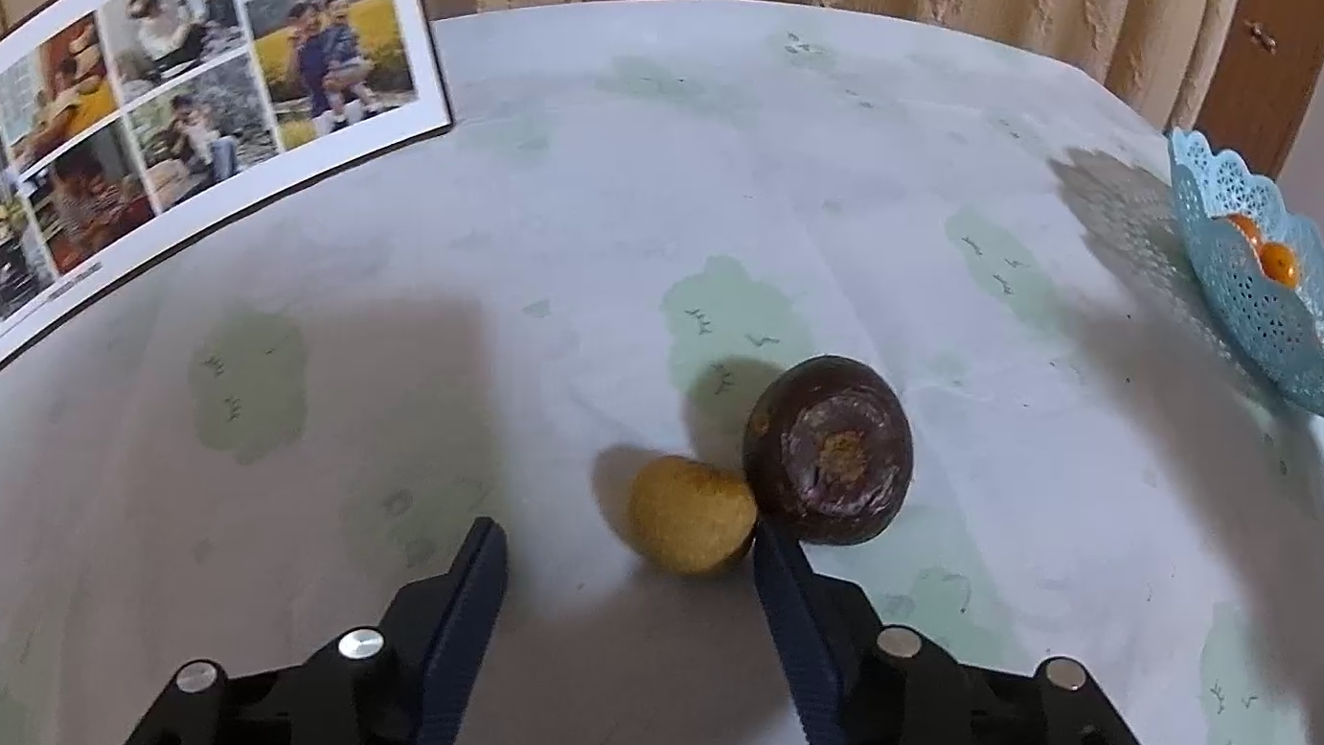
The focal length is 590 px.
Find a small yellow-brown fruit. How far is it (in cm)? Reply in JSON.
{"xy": [692, 527], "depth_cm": 11.4}
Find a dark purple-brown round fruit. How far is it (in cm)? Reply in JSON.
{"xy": [829, 462], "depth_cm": 12.1}
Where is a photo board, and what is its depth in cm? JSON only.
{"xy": [158, 129], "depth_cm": 18.0}
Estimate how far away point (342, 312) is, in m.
0.18
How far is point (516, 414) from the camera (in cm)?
15.4
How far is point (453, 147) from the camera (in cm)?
24.6
